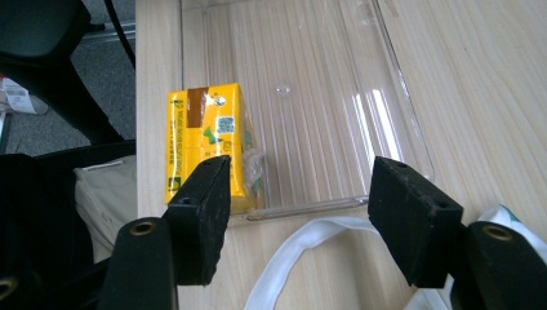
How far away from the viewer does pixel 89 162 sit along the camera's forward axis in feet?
1.524

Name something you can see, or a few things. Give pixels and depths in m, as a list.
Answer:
- carton (205, 146): 0.141 m
- tray (361, 97): 0.276 m

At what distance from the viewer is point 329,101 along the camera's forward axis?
0.276m

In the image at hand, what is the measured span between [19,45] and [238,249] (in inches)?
10.75

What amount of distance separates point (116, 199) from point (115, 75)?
88.5 centimetres

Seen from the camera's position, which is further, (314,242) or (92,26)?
(92,26)

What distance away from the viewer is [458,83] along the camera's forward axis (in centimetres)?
27.6

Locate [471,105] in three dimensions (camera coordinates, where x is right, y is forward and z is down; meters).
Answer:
(0.190, 0.267, -0.048)

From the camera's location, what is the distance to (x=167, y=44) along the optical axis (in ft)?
1.014

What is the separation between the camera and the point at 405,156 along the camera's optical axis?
253mm

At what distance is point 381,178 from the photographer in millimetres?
93

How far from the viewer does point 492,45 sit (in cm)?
28.8

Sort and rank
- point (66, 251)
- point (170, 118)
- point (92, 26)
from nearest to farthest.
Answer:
point (170, 118)
point (66, 251)
point (92, 26)

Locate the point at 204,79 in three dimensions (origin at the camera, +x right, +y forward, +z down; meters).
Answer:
(-0.072, 0.292, -0.079)

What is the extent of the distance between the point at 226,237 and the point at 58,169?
29.2cm

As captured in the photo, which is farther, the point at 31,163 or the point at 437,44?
the point at 31,163

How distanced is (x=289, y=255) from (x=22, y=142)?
1.171 meters

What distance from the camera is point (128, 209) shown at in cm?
33.4
